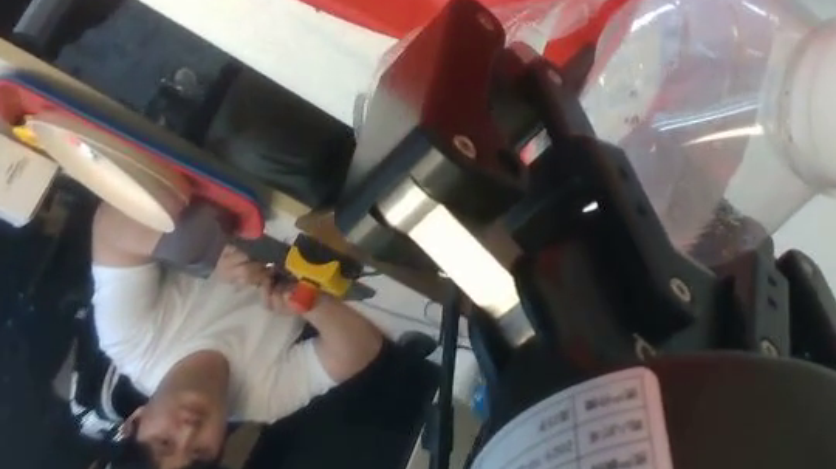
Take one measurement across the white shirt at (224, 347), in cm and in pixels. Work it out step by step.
Actual span ~ 46.0 cm
Edges: (94, 312), (328, 376)
Span in the image = sqrt((328 - 94)**2 + (376 - 312)**2) = 243 px
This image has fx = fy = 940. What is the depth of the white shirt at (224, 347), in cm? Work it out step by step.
Depth = focal length * actual span / span in the image = 940 * 46.0 / 243 = 177.9 cm
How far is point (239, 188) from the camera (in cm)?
119.4
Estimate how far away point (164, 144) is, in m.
1.167
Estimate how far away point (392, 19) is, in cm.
46.3
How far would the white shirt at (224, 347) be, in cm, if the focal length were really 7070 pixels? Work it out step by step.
Depth = focal length * actual span / span in the image = 7070 * 46.0 / 243 = 1338.4 cm
